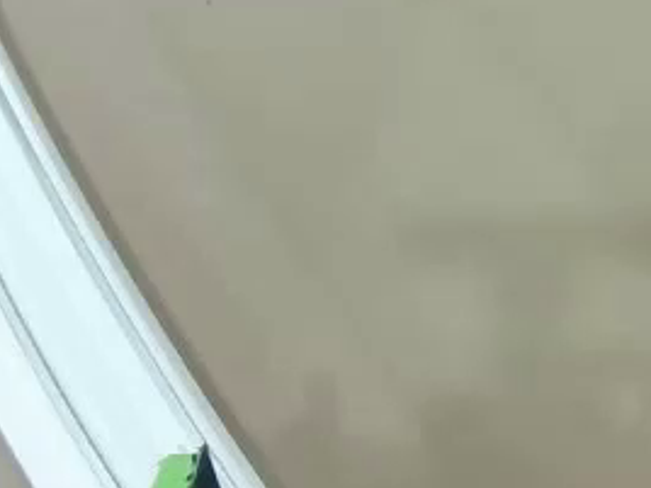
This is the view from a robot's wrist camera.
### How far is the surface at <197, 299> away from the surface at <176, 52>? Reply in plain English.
Straight-line distance, the surface at <197, 299> to the surface at <176, 52>: 7.9 centimetres.

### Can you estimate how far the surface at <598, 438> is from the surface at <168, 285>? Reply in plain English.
The surface at <168, 285> and the surface at <598, 438> are 13.5 centimetres apart.

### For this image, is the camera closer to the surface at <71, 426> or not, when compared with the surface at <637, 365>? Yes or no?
No.

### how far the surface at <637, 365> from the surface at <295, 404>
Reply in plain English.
The surface at <637, 365> and the surface at <295, 404> sit about 9.9 centimetres from each other.

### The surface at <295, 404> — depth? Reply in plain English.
The surface at <295, 404> sits 25.4 centimetres from the camera.

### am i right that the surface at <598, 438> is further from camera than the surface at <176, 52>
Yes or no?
No.

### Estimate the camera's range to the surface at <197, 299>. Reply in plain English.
The distance from the camera to the surface at <197, 299> is 26.4 centimetres.

